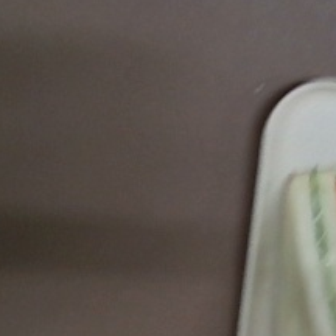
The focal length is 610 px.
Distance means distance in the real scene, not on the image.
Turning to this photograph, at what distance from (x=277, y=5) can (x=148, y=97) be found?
8.4 centimetres

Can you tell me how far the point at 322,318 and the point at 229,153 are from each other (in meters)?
0.10

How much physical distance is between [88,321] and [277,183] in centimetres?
13.9

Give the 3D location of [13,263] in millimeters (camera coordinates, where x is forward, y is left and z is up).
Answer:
(351, 86, -55)

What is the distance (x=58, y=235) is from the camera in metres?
0.35

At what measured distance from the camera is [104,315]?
0.36 m

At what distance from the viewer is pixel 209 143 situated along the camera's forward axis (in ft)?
1.11

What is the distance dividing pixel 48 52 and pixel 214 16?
8.7 centimetres

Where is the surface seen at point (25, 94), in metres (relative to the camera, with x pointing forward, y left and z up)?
(0.331, 0.073, 0.038)

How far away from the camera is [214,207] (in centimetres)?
34.6

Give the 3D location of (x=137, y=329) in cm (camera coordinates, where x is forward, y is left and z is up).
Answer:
(36.2, 1.8, -9.7)

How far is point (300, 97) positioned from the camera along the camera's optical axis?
329 millimetres

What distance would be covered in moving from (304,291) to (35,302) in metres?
0.16

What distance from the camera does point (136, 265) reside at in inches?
13.89

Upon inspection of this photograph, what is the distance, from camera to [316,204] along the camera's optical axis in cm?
32.6

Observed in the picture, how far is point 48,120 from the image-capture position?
334 mm

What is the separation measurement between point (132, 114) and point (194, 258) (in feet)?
0.30

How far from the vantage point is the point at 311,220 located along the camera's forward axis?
320 mm
